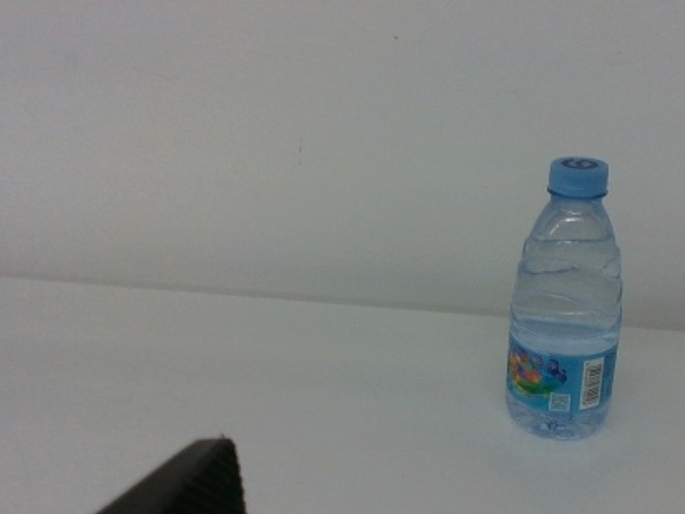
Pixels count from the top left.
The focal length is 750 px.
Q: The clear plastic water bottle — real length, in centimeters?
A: 17.3 cm
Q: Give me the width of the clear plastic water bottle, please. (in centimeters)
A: 6.4 cm
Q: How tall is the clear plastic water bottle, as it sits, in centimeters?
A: 16.6 cm
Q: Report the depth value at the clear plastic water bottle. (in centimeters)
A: 44.5 cm
